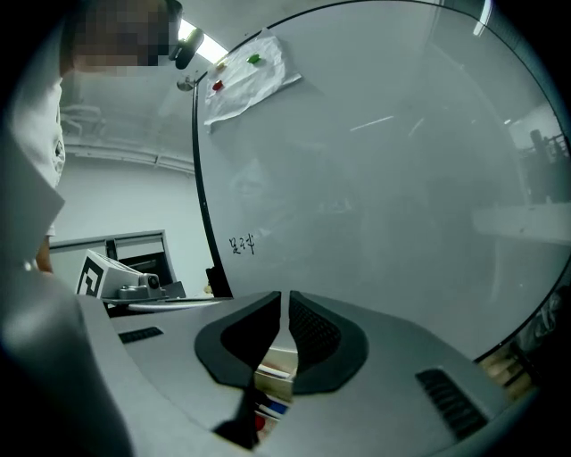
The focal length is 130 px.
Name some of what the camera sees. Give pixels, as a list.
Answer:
- tray (275, 365)
- blue marker (273, 410)

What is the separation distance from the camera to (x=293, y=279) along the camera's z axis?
166 millimetres

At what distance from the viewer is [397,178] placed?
0.11 metres

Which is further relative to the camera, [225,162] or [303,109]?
[225,162]

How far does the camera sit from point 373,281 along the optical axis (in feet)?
0.42

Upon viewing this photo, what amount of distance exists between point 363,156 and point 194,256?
2.44 metres

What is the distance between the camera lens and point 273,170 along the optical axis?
16.7 cm

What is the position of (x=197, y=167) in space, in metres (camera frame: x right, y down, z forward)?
(-0.178, -0.122, 0.234)

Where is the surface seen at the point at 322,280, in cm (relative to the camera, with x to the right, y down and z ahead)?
(4.4, 6.4, 15.1)

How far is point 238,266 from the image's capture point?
0.665 feet

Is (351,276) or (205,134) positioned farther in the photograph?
(205,134)

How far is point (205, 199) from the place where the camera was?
0.740 ft

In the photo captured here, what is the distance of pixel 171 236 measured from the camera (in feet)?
5.57

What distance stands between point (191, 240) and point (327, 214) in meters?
2.42

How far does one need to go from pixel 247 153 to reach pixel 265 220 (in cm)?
10.5

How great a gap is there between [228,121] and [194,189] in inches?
103.46

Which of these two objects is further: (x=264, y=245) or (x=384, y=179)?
(x=264, y=245)

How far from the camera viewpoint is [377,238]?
124 mm
